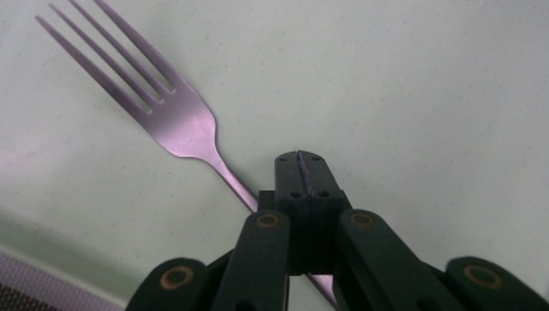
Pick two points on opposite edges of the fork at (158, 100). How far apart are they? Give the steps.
Actual size ≈ 2.4 cm
Opposite edges: (137, 122), (181, 78)
Apparent size = √((181 - 137)² + (122 - 78)²) = 62 px
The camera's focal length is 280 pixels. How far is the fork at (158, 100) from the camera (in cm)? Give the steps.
Depth = focal length · actual size / apparent size = 280 · 2.4 / 62 = 10.8 cm
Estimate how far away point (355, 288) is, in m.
0.06
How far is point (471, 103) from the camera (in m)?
0.12
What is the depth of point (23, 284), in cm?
10.3
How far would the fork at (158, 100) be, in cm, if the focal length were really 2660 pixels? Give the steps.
Depth = focal length · actual size / apparent size = 2660 · 2.4 / 62 = 103.0 cm
